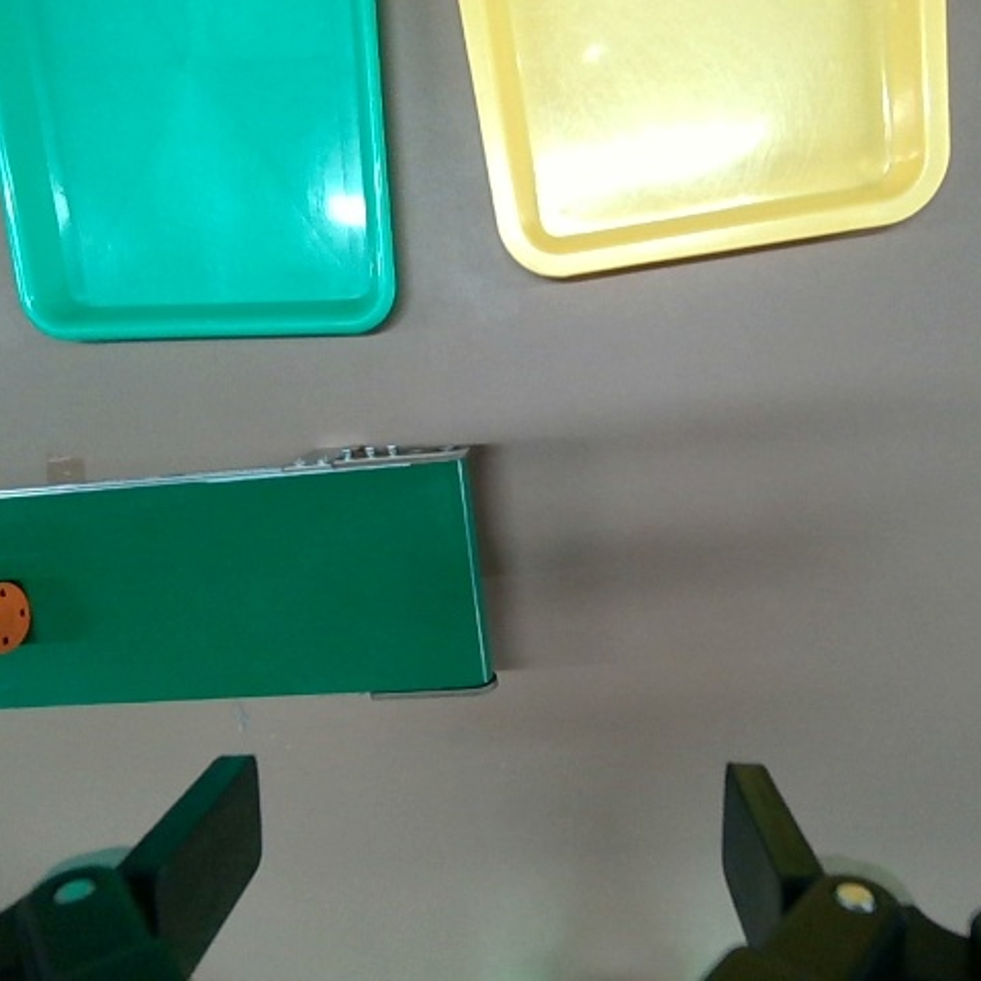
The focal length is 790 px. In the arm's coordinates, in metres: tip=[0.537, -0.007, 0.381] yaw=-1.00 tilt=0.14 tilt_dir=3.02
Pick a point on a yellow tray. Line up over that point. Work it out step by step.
Yellow tray: pixel (657, 131)
Going straight down, the gripper lands at: (578, 458)
Error right in the image ≈ 0.049 m
Error up in the image ≈ 0.204 m
Image right, in the arm's axes = (cos(yaw), sin(yaw)) = (cos(-1.00), sin(-1.00)) = (0.540, -0.841)
Image up, in the arm's axes = (-sin(yaw), cos(yaw)) = (0.841, 0.540)
Move = error right × image right + error up × image up = 0.049 × (0.540, -0.841) + 0.204 × (0.841, 0.540) = (0.198, 0.069) m
Goal = tip + move = (0.537, -0.007) + (0.198, 0.069) = (0.735, 0.062) m
Distance to move = √(0.198² + 0.069²) = 0.210 m
Lined up before moving (within 0.02 m)? 0.210 ≥ 0.02, so no
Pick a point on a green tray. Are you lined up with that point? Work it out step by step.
Green tray: pixel (315, 577)
Going straight down, the gripper lands at: (578, 458)
Error right in the image ≈ -0.163 m
Error up in the image ≈ -0.065 m
Image right, in the arm's axes = (cos(yaw), sin(yaw)) = (cos(-1.00), sin(-1.00)) = (0.540, -0.841)
Image up, in the arm's axes = (-sin(yaw), cos(yaw)) = (0.841, 0.540)
Move = error right × image right + error up × image up = -0.163 × (0.540, -0.841) + (-0.065) × (0.841, 0.540) = (-0.143, 0.102) m
Goal = tip + move = (0.537, -0.007) + (-0.143, 0.102) = (0.394, 0.095) m
Distance to move = √((-0.143)² + 0.102²) = 0.176 m
Lined up (within 0.02 m)? 0.176 ≥ 0.02, so no
